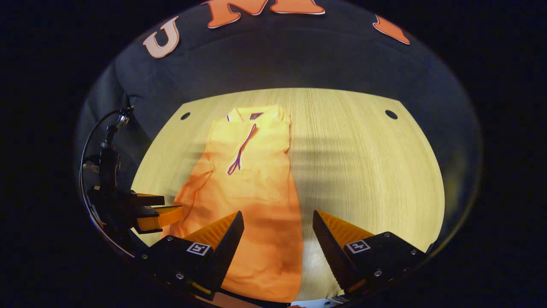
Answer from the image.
**What's the distance from my viewpoint to the spot at pixel 239,128?
[A] 198 mm [B] 109 mm [C] 358 mm [D] 60 mm**
[C] 358 mm

**Is distance camera to the spot at pixel 230,203 smaller than 500 mm?
[A] Yes [B] No**
[A] Yes

**Depth estimate for the spot at pixel 336,158, please.
[A] 157 mm [B] 459 mm [C] 268 mm**
[C] 268 mm

**I'm trying to tell which is farther from the camera, the spot at pixel 312,217 or the spot at pixel 286,106.
[A] the spot at pixel 312,217 [B] the spot at pixel 286,106**
[B] the spot at pixel 286,106

